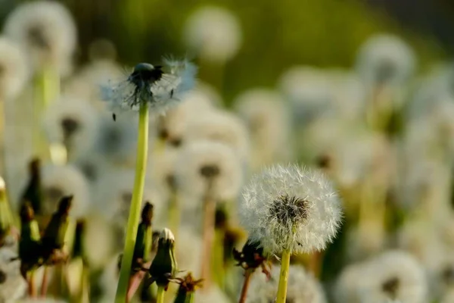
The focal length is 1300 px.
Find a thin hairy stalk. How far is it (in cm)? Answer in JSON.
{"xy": [207, 240], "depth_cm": 71.6}
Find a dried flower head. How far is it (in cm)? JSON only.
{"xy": [290, 210], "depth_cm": 53.7}
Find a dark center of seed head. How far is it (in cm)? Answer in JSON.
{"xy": [289, 209], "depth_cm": 53.7}
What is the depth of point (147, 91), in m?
0.547
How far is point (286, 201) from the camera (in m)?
0.538
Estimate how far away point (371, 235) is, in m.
0.960
